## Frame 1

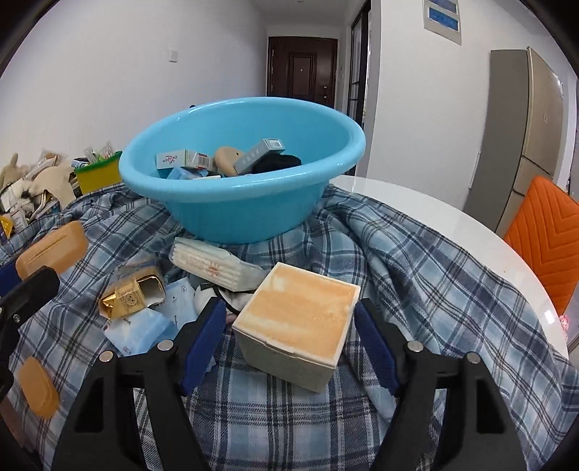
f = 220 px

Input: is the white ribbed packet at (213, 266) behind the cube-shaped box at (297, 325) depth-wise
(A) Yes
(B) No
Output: A
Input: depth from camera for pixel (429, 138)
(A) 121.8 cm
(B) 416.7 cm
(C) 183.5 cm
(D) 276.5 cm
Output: A
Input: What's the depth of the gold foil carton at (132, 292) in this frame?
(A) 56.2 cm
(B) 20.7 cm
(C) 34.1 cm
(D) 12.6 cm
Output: D
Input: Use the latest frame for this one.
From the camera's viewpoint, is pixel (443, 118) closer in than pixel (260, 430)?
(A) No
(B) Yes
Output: A
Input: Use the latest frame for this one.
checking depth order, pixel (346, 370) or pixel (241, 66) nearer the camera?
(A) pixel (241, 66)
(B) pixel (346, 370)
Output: B
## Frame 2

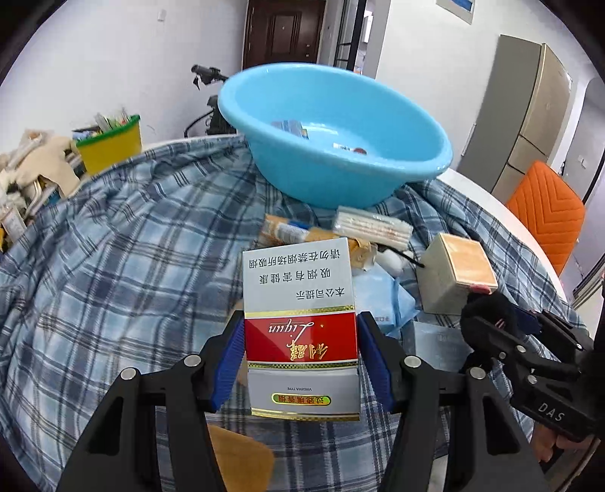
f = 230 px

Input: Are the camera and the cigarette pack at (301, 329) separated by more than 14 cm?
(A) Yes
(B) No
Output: B
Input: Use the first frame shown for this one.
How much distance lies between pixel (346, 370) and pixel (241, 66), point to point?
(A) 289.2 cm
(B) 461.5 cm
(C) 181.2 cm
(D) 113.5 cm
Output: A
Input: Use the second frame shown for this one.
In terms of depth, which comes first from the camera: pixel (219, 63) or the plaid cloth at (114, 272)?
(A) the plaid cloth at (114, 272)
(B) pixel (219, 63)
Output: A
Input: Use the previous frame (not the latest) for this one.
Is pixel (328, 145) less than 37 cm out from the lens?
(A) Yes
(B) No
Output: A
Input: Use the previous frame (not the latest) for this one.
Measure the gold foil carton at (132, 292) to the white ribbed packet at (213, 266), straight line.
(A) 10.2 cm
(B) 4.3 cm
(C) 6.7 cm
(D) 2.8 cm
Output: C
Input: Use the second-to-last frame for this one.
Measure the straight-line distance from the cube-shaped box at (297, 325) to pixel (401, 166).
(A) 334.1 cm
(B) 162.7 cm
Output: B
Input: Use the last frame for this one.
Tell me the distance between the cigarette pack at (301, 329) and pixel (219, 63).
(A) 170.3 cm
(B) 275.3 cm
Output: B
